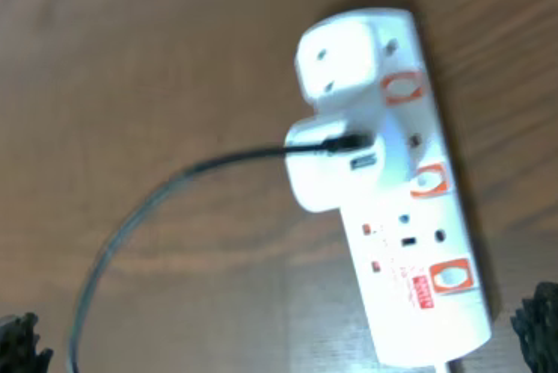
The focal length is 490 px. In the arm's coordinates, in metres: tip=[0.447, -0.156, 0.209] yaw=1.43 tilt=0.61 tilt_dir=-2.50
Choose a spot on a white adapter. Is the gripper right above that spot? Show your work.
White adapter: pixel (388, 183)
Going straight down, the gripper lands at: (423, 220)
Gap right in the picture ≈ -0.013 m
Gap up in the picture ≈ 0.022 m
Picture right, in the arm's axes = (cos(yaw), sin(yaw)) = (cos(1.43), sin(1.43)) = (0.140, 0.990)
Picture up, in the arm's axes = (-sin(yaw), cos(yaw)) = (-0.990, 0.140)
Move = gap right × picture right + gap up × picture up = -0.013 × (0.140, 0.990) + 0.022 × (-0.990, 0.140) = (-0.024, -0.010) m
New position = tip + move = (0.447, -0.156) + (-0.024, -0.010) = (0.423, -0.166) m
Distance to move = √((-0.024)² + (-0.010)²) = 0.026 m
Lined up (within 0.02 m)? 0.026 ≥ 0.02, so no
